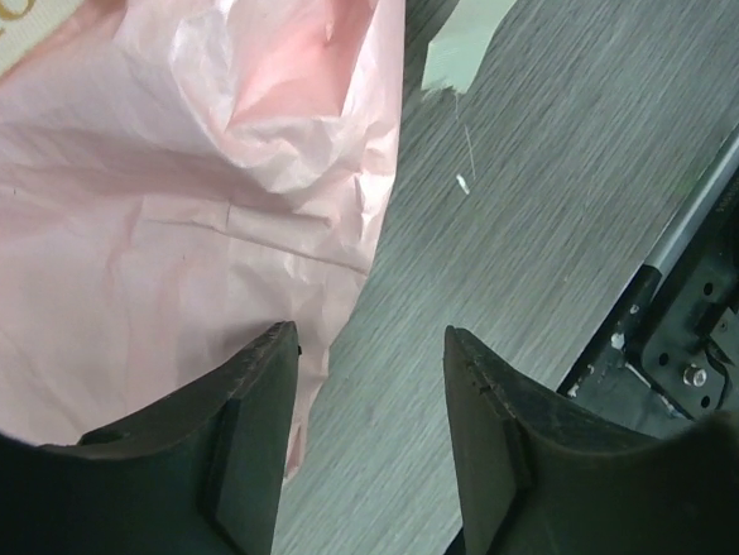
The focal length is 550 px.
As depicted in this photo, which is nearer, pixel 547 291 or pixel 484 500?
pixel 484 500

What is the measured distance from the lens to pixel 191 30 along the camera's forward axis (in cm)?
10.8

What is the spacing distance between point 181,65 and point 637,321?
0.226m

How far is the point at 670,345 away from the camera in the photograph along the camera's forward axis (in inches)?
9.82

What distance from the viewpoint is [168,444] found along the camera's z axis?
6.7 cm

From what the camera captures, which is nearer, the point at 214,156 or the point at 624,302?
the point at 214,156

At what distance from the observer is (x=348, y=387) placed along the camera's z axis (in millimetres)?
203

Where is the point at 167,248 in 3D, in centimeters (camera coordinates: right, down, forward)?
(-5.0, -0.7, 13.5)

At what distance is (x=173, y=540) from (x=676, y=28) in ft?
0.893

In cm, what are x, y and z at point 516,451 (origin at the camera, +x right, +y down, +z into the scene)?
(2.0, 2.4, 7.4)

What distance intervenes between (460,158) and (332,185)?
88 mm

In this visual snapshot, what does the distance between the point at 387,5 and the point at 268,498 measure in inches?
4.43

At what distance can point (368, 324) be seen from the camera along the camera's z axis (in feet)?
0.662

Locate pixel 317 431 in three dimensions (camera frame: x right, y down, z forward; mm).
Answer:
(-19, 56, 201)

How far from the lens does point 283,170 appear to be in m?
0.121

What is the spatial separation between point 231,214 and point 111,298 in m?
0.039

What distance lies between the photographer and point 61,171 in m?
0.130

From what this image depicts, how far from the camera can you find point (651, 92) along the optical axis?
23.5cm

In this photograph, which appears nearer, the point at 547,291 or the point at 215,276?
the point at 215,276

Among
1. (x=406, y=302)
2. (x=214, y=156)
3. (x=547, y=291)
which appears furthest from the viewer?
(x=547, y=291)

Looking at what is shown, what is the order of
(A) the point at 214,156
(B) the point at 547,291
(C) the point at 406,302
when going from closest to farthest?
(A) the point at 214,156 → (C) the point at 406,302 → (B) the point at 547,291

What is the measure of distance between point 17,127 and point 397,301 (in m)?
0.129

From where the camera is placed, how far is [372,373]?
205mm
